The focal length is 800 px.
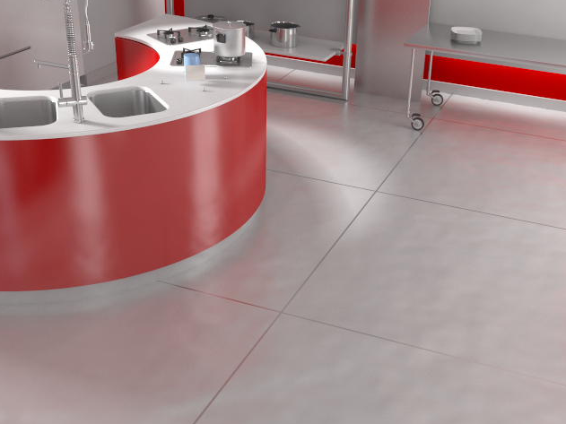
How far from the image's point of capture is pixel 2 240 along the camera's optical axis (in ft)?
12.2

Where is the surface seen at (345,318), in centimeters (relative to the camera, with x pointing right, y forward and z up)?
(30, 384, -51)

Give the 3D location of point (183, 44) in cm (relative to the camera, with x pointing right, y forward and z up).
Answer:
(-60, 485, 102)

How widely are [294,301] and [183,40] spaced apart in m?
1.89

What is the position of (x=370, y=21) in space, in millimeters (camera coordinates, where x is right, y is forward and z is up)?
(731, 6547, 1590)

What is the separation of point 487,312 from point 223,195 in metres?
1.48

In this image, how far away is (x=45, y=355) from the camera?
141 inches

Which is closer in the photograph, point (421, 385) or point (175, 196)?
point (421, 385)

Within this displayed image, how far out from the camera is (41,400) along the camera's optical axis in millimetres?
3313

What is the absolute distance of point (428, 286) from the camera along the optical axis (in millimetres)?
4097

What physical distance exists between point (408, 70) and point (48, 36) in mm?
2892

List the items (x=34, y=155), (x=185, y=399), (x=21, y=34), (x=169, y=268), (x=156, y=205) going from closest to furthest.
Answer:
(x=185, y=399) → (x=34, y=155) → (x=156, y=205) → (x=169, y=268) → (x=21, y=34)

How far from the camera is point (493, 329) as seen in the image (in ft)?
12.4

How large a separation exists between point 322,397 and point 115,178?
137 centimetres

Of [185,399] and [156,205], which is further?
[156,205]

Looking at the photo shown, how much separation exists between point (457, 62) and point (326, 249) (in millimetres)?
3057

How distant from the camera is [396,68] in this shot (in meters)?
6.63

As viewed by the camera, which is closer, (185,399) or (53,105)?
(185,399)

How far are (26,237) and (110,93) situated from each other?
0.86 meters

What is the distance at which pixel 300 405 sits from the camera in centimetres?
329

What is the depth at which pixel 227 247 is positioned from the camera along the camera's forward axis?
4430mm

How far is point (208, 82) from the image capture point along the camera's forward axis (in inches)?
166

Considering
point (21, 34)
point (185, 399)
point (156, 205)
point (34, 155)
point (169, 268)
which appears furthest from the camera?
point (21, 34)
